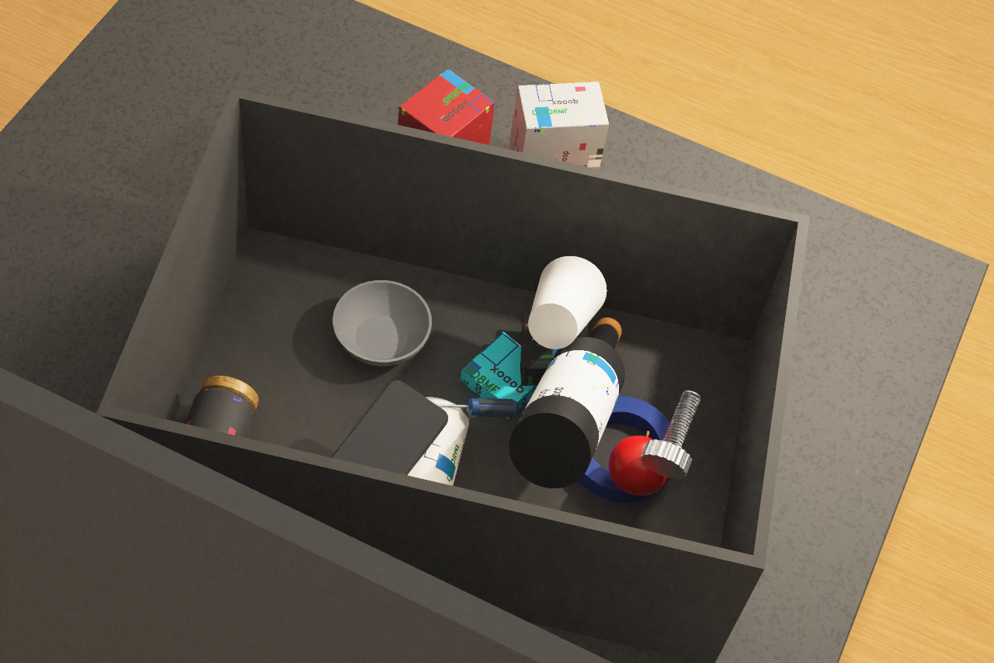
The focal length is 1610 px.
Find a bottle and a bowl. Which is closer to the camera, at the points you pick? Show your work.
Bottle: at (569, 409), depth ≈ 145.7 cm
Bowl: at (382, 322), depth ≈ 175.1 cm
Comparison: 145.7 < 175.1
Closer: bottle
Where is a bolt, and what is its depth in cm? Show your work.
Pixel: (669, 449)
Edge pixels: (659, 474), (693, 391)
Size in the image = √((693 - 659)² + (474 - 391)²) = 90 px
Physical size ≈ 9.0 cm
Depth = focal length × physical size / size in the image = 1610 × 9.0 / 90 = 161.0 cm
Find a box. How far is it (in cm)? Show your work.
Pixel: (498, 372)
Edge pixels: (482, 397), (520, 359)
Size in the image = √((520 - 482)² + (397 - 359)²) = 54 px
Physical size ≈ 5.9 cm
Depth = focal length × physical size / size in the image = 1610 × 5.9 / 54 = 175.9 cm
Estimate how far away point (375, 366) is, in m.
1.724
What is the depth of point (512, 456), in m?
1.469
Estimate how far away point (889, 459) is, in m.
1.719
